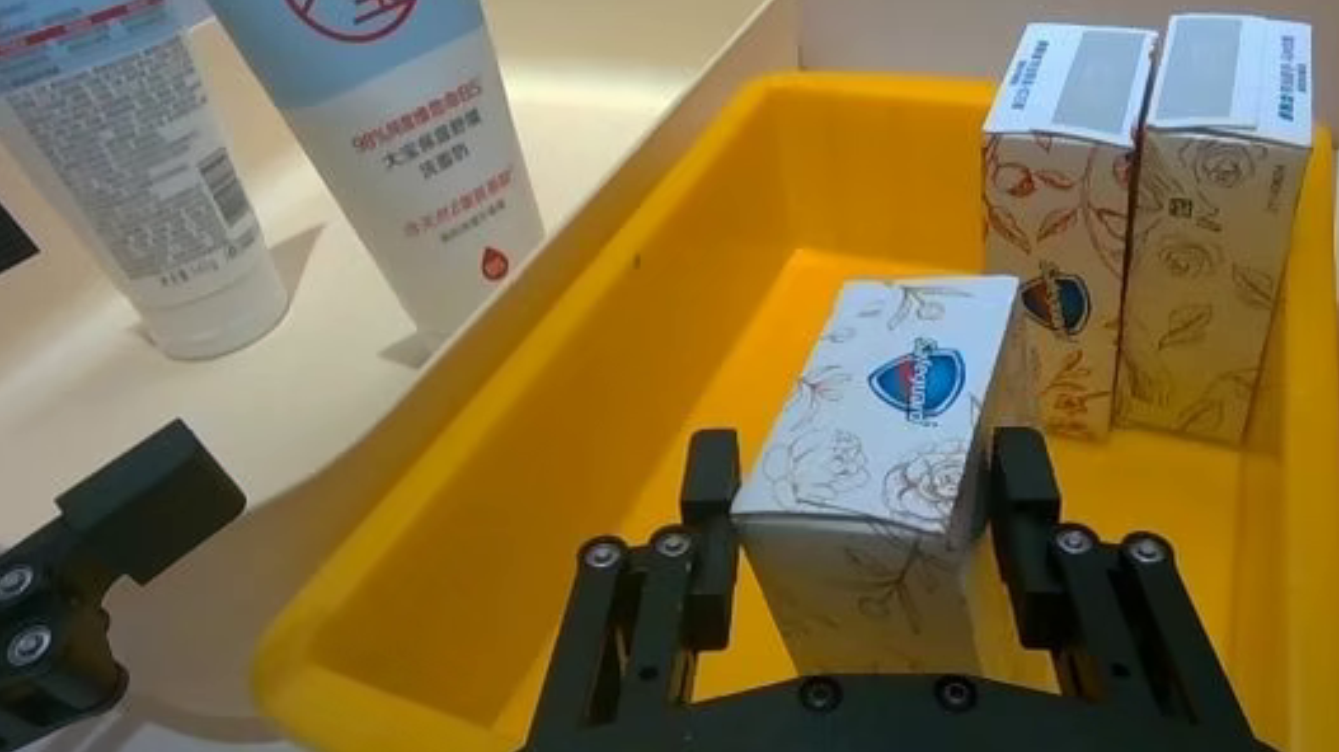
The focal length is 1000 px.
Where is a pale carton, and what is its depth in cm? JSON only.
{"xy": [857, 517], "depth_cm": 15.4}
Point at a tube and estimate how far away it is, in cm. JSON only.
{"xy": [100, 105], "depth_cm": 31.1}
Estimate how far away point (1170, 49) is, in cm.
25.1
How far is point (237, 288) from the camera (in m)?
0.358
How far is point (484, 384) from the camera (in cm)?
23.4
